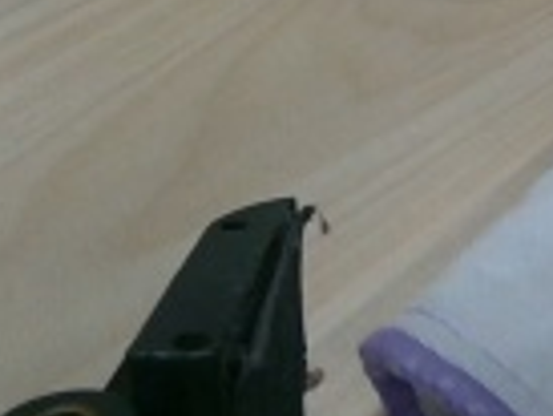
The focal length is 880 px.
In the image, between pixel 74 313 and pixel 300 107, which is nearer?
pixel 74 313

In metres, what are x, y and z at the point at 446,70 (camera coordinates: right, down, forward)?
(0.037, -0.030, 0.186)

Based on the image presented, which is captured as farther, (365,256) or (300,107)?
(300,107)

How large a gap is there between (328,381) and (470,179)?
5.0 centimetres

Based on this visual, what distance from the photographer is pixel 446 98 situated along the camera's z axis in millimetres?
182

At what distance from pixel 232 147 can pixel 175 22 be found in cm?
3.7

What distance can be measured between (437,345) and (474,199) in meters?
0.04

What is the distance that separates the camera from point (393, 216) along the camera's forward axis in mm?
167

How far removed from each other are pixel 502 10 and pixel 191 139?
0.08 m

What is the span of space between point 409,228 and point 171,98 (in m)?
0.06

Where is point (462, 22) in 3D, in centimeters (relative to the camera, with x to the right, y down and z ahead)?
(4.2, -4.2, 19.4)

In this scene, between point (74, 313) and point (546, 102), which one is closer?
point (74, 313)

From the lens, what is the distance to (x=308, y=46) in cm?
19.2

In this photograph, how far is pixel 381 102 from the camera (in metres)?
0.18

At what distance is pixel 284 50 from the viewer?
0.628 ft

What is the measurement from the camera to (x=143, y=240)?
167mm

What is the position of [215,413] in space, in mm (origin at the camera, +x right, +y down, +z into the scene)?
(-5, 17, 73)

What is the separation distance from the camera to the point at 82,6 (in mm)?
201

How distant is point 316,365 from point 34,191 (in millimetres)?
64

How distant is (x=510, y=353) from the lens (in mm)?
132

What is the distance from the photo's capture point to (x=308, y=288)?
0.523ft
